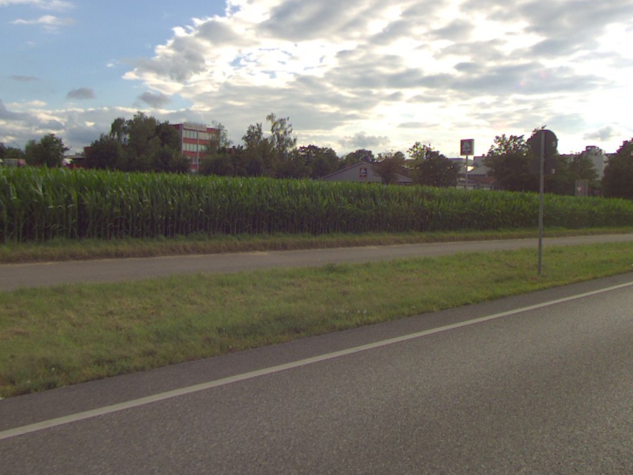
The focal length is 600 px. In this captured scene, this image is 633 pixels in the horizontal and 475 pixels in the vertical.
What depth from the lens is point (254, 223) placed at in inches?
763

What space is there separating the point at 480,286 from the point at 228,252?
7.15 metres

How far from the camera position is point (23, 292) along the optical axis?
9.05 m

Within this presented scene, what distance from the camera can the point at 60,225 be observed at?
1401 cm

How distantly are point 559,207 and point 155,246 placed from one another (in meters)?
25.5

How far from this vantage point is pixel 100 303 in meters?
8.85

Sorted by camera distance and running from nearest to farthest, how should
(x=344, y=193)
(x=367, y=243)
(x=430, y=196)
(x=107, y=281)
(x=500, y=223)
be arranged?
(x=107, y=281)
(x=367, y=243)
(x=344, y=193)
(x=430, y=196)
(x=500, y=223)

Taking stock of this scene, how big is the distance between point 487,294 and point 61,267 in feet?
27.0

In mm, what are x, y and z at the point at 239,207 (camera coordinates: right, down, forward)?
(-2328, -862, 17869)

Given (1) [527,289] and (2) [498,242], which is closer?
(1) [527,289]

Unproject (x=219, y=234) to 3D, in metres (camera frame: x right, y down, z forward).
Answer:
(-2.72, -0.08, 16.68)

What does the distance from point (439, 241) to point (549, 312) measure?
14.5m

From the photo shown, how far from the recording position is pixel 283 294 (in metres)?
10.4

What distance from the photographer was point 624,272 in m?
14.2

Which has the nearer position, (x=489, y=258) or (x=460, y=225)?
(x=489, y=258)

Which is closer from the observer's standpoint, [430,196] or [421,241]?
[421,241]

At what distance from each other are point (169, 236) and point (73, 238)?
259 cm

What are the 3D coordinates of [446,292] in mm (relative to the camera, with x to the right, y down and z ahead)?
(2119, 860, 10333)

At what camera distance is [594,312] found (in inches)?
350

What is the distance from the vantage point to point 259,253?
16430mm

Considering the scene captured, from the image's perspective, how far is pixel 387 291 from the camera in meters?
10.6

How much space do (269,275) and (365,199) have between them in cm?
1071

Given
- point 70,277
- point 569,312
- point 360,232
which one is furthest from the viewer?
point 360,232
